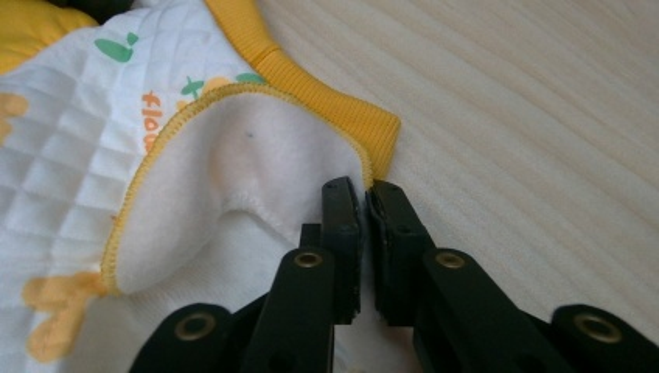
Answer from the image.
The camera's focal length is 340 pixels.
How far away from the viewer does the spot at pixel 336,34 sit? 13.8cm.
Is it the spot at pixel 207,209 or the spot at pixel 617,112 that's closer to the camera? The spot at pixel 207,209.
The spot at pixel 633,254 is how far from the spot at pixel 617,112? 5.3cm.
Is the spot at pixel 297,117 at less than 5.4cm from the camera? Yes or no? No.
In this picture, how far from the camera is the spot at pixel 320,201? 9.9cm.
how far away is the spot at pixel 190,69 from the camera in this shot 10.7cm.
